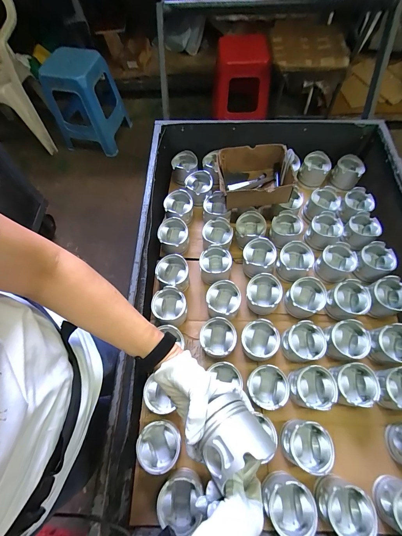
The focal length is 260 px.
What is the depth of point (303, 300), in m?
0.69
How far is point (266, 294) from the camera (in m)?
0.69
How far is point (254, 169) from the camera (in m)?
0.77
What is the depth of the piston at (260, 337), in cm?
69.9
